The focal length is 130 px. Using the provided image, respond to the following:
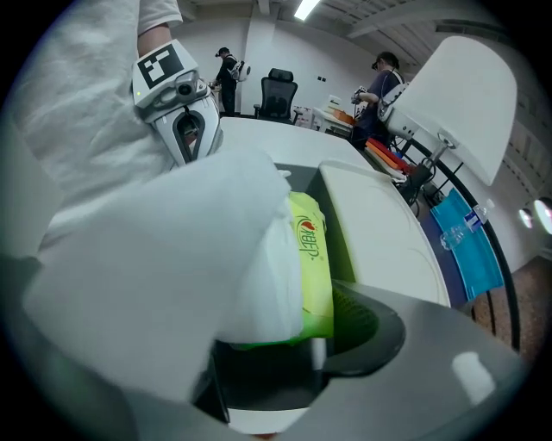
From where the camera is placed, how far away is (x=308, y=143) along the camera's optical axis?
40.1 centimetres

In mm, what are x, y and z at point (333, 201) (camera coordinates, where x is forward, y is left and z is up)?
(135, -61, 18)

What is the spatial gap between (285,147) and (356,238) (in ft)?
1.08

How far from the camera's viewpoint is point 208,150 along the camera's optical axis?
15.3cm

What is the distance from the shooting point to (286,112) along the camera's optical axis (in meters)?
1.53

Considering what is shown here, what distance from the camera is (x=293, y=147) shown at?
35.6 centimetres

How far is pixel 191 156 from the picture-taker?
15.1 centimetres

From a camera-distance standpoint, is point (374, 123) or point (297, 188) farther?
point (374, 123)

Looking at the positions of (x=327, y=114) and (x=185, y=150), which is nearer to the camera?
(x=185, y=150)

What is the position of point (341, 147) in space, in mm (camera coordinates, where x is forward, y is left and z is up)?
(449, -255, 283)

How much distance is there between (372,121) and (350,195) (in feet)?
3.46

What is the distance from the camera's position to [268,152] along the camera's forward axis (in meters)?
0.32

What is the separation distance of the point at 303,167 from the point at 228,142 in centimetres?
27.4

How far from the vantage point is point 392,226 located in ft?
0.41

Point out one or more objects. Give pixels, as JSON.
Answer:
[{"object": "pack", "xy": [315, 257]}]

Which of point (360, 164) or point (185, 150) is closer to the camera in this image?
point (185, 150)

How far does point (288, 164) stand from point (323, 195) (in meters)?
0.06

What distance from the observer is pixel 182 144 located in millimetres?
142
